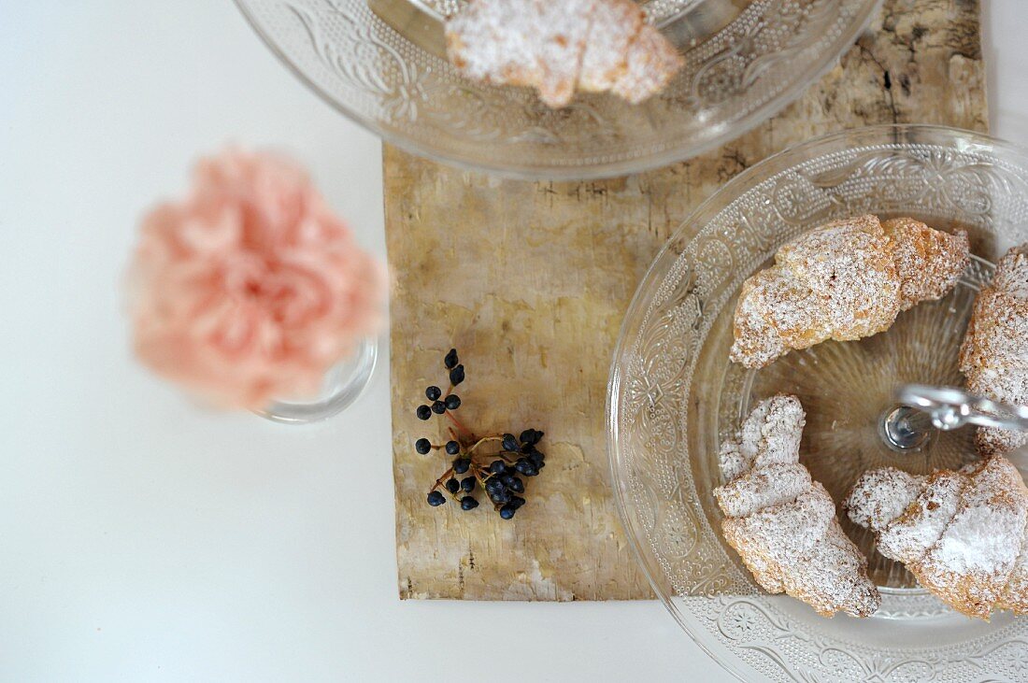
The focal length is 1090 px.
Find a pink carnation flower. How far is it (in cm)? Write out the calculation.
Location: (250, 283)
Edge pixels: (249, 406), (250, 154)
Apparent size = √((250 − 249)² + (406 − 154)²) = 252 px
True size ≈ 6.8 cm
Distance = focal length × true size / apparent size = 1090 × 6.8 / 252 = 29.4 cm
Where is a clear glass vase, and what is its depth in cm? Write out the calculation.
Location: (331, 390)
Edge pixels: (275, 421), (378, 356)
Apparent size = √((378 − 275)² + (421 − 356)²) = 122 px
True size ≈ 5.0 cm
Distance = focal length × true size / apparent size = 1090 × 5.0 / 122 = 44.7 cm
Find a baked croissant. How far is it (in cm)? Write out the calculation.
Location: (843, 285)
Edge pixels: (734, 328), (966, 235)
Apparent size = √((966 − 734)² + (328 − 235)²) = 250 px
True size ≈ 9.1 cm
Distance = focal length × true size / apparent size = 1090 × 9.1 / 250 = 39.7 cm
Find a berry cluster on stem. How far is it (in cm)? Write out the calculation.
Location: (478, 453)
Edge pixels: (429, 387), (517, 508)
Apparent size = √((517 − 429)² + (508 − 387)²) = 150 px
True size ≈ 5.8 cm
Distance = focal length × true size / apparent size = 1090 × 5.8 / 150 = 42.1 cm
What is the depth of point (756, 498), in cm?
39.8
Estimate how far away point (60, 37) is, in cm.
45.6
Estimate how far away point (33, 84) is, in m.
0.46
